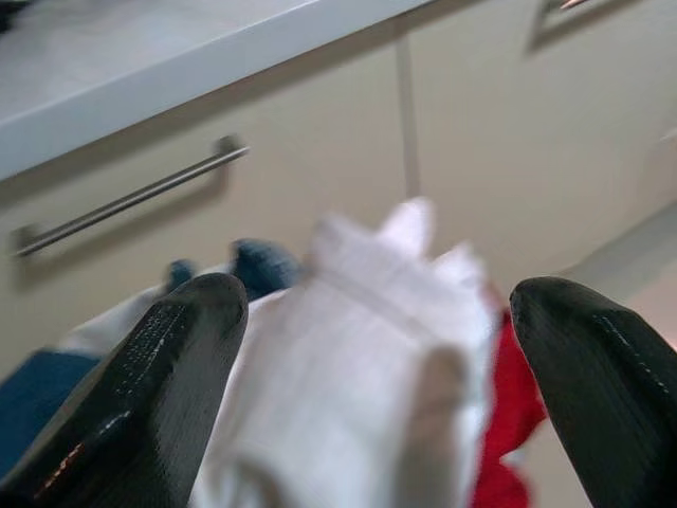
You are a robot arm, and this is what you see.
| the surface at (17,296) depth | 0.369 metres. |
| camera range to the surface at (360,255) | 0.158 metres. |
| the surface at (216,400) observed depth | 0.087 metres. |
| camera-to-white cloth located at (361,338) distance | 0.130 metres. |
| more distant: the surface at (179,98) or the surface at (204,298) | The surface at (179,98). |
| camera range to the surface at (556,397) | 0.083 metres. |
